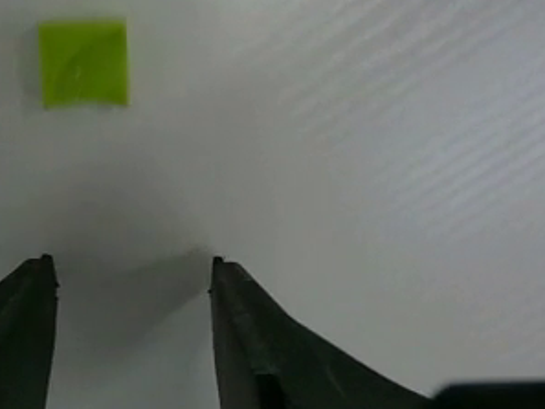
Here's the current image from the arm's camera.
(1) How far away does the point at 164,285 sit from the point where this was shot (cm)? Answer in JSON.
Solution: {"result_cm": 15.6}
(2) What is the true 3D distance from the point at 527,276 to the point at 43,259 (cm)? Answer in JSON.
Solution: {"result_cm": 10.7}
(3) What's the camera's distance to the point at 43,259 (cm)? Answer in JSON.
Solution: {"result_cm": 14.2}
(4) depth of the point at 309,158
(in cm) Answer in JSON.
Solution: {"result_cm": 15.2}
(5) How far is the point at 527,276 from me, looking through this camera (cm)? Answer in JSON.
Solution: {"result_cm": 17.1}
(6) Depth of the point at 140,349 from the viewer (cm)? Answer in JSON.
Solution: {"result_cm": 16.1}
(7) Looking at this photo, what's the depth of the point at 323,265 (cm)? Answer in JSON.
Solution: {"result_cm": 16.1}
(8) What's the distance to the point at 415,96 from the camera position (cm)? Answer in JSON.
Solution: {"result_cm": 15.2}
